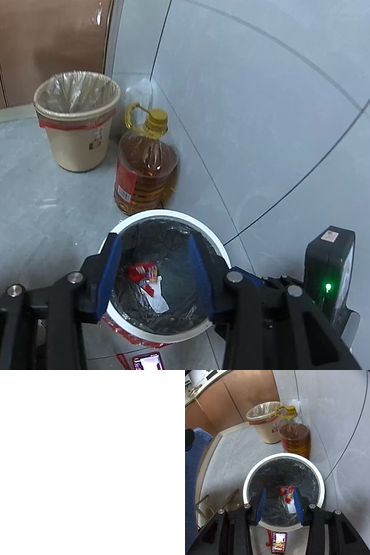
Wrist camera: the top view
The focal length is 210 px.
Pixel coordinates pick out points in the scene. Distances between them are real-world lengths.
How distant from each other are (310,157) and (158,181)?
37.5 cm

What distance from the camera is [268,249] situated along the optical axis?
31.5cm

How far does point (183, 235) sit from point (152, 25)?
1.999 ft

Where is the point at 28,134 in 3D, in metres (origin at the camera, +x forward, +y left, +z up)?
(0.691, 0.659, 0.222)

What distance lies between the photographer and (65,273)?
0.479m

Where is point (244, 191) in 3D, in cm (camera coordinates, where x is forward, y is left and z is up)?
(35.8, -10.5, -1.2)

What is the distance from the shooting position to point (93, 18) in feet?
1.716

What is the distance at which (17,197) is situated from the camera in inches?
21.11

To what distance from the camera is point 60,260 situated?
0.496 metres

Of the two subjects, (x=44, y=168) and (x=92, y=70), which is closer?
(x=44, y=168)

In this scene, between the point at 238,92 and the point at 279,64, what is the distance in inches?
3.97

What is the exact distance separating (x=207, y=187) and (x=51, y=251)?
1.559 feet

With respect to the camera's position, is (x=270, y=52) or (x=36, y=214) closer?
(x=270, y=52)

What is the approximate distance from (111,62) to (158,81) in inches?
7.26

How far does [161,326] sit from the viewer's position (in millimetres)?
320

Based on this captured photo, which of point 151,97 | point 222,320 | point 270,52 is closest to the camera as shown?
point 222,320

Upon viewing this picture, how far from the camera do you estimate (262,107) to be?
29.3 cm

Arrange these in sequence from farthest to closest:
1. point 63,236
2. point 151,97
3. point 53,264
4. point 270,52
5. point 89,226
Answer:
point 151,97, point 89,226, point 63,236, point 53,264, point 270,52

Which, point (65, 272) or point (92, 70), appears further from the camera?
point (92, 70)

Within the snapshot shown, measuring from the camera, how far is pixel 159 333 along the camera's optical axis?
0.903 feet

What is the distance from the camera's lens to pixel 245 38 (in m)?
0.282

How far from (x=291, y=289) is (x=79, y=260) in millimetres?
590

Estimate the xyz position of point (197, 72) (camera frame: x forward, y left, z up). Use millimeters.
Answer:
(426, -35, 254)
